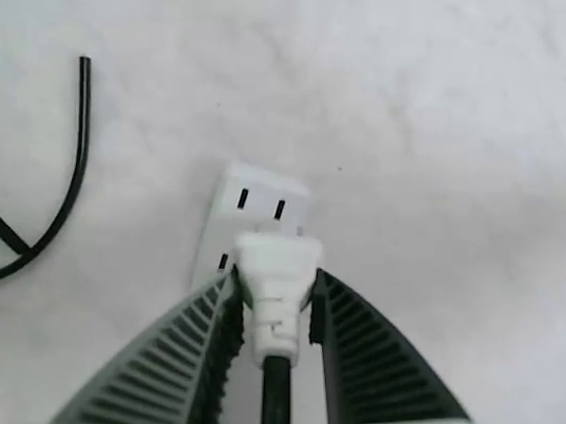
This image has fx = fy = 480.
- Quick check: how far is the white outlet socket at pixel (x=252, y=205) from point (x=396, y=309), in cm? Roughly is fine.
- 7 cm
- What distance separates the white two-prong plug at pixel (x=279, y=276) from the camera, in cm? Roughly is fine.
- 12 cm
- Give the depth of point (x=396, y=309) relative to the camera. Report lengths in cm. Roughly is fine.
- 18 cm
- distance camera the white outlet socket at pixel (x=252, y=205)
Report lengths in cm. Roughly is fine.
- 15 cm
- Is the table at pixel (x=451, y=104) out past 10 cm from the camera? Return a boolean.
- true
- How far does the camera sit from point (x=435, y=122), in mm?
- 173 mm
